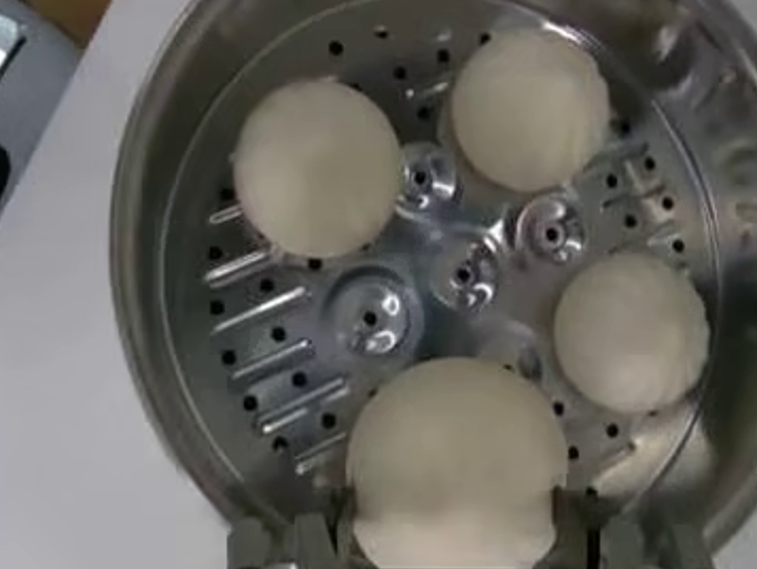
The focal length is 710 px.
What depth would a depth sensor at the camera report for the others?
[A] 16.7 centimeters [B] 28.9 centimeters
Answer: [B]
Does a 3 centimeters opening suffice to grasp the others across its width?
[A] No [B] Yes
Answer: [A]
